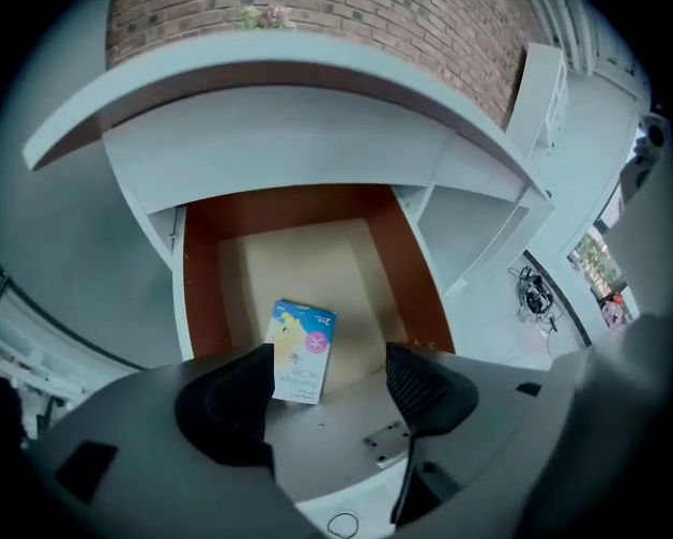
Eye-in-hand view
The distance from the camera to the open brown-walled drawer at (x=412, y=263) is 0.227 m.
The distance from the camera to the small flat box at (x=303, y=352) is 0.213 m.
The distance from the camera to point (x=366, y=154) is 0.131 m.
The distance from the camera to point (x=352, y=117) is 0.100 m.
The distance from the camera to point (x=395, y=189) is 0.224 m.
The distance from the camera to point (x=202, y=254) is 0.185 m.
